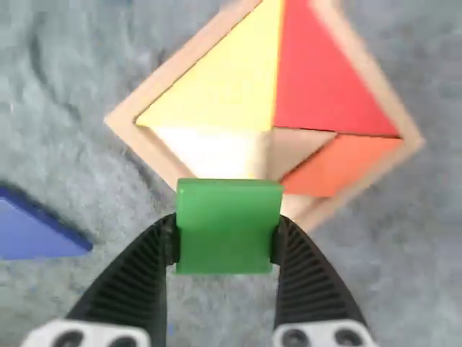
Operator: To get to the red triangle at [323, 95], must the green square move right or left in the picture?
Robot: Right.
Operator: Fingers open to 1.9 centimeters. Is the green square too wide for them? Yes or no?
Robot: Yes.
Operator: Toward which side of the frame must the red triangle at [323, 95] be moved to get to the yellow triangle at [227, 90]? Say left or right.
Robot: Left.
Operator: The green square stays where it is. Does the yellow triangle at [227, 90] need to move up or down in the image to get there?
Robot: Down.
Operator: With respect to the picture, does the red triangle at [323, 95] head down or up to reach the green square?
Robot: Down.
